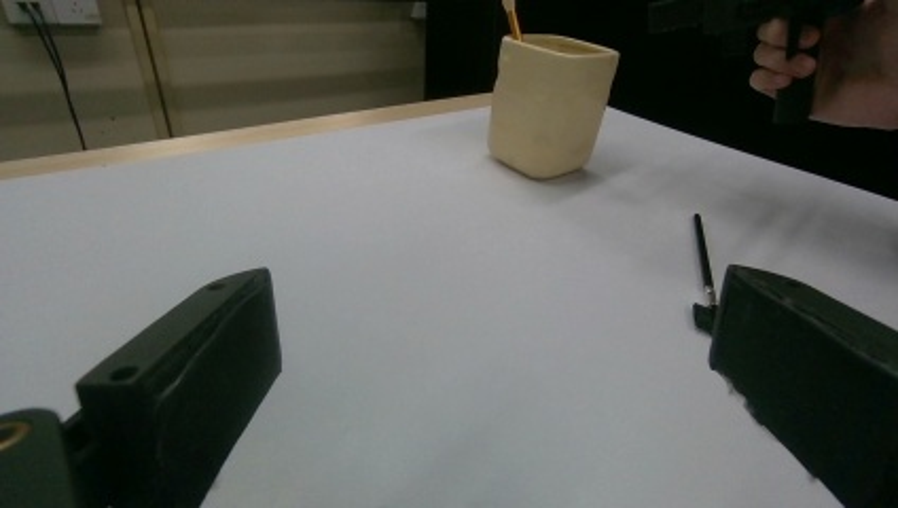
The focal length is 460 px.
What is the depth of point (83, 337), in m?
0.21
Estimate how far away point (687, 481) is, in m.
0.19
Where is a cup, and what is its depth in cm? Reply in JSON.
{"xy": [555, 68], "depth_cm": 36.0}
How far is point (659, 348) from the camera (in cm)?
25.3
